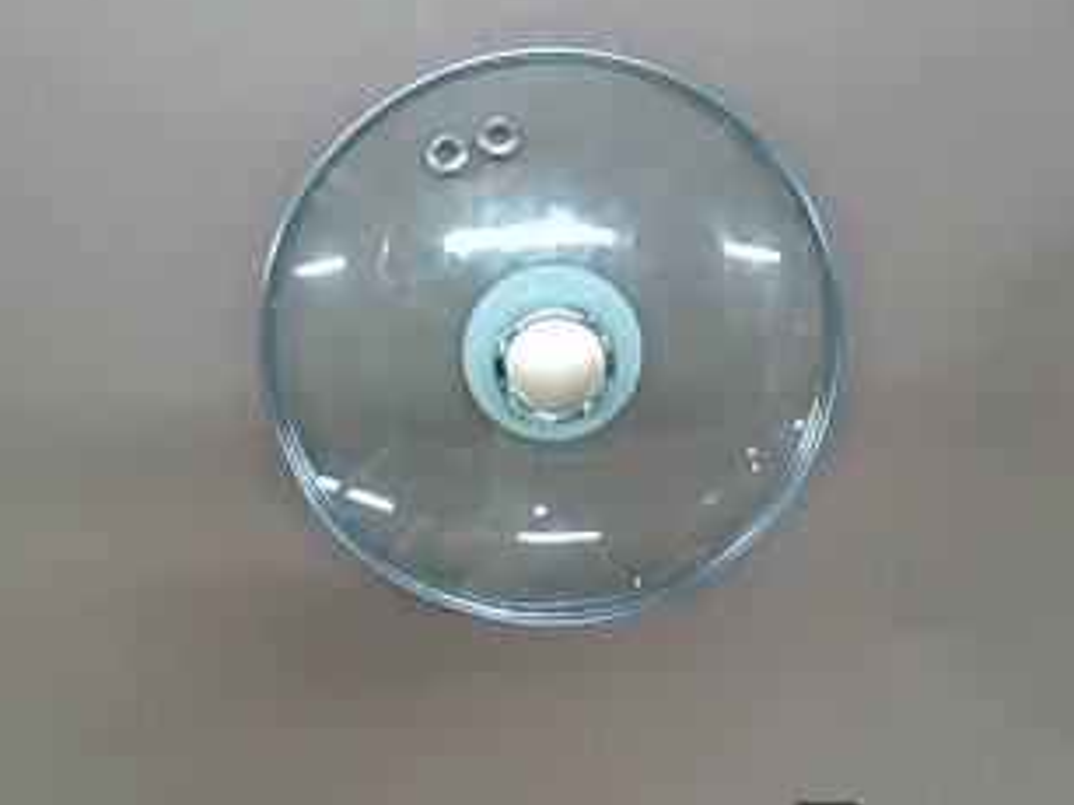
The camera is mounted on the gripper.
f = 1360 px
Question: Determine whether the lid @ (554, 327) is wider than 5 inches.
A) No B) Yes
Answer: B) Yes

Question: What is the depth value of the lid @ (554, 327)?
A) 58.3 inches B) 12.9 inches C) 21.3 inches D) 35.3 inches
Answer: C) 21.3 inches

